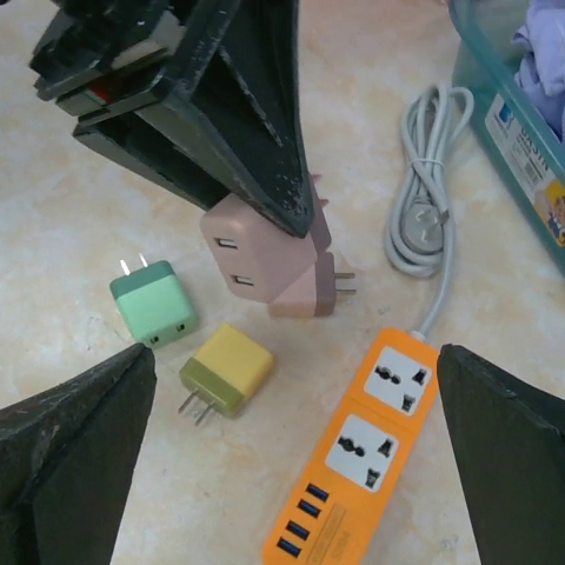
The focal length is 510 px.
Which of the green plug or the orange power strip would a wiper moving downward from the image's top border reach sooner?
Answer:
the green plug
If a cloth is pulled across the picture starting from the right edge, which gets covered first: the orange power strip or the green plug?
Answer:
the orange power strip
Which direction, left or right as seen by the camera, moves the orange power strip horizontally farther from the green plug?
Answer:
right
